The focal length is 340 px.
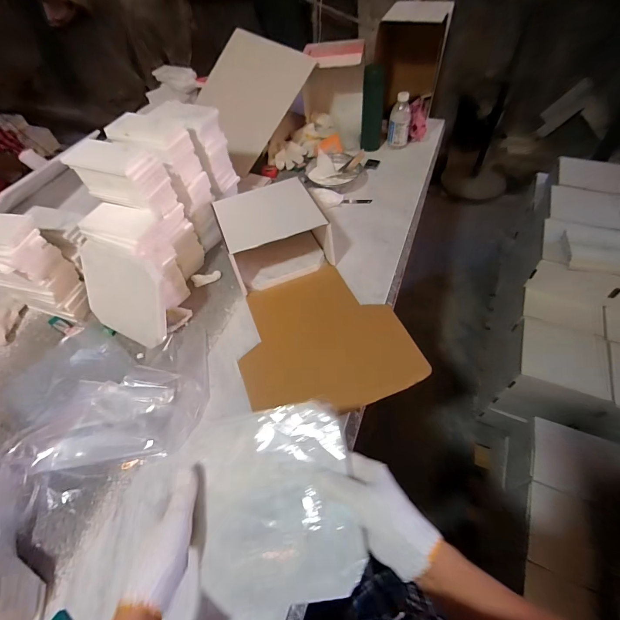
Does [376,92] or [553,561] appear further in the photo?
[376,92]

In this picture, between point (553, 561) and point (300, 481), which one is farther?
point (553, 561)

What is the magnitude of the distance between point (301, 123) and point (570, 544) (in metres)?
1.375

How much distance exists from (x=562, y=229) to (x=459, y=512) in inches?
38.02

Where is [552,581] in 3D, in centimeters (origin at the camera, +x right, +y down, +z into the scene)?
(50.2, 56.3, 70.2)

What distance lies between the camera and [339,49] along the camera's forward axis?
1.078m

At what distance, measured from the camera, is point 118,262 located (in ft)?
2.163

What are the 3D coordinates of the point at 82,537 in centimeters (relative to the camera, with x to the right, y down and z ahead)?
(-35.5, 35.5, 52.8)

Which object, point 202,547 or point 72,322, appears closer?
point 202,547

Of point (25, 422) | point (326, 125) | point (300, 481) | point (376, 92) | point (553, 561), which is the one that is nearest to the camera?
point (300, 481)

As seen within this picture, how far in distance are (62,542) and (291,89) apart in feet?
4.043

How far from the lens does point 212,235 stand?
2.850ft

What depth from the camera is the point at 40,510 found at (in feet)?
1.802

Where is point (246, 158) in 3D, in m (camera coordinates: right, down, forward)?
(-0.202, -0.478, 1.070)

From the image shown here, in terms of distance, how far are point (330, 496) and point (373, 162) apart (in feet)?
3.306

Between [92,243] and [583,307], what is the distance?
1400 millimetres

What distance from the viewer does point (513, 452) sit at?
1.030m

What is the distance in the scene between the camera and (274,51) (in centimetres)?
107.7

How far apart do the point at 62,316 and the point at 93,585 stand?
538mm

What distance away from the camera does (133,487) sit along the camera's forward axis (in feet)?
1.822

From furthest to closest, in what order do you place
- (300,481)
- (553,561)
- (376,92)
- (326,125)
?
(326,125), (376,92), (553,561), (300,481)

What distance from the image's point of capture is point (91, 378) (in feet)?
2.247

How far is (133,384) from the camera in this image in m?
0.639
